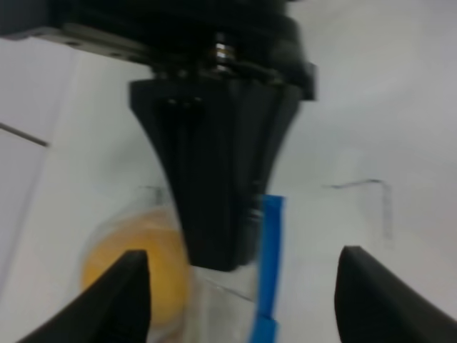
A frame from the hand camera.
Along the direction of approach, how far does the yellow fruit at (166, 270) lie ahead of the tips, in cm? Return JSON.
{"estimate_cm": 11.7}

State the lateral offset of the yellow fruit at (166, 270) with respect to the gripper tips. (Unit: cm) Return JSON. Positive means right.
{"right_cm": -4.3}

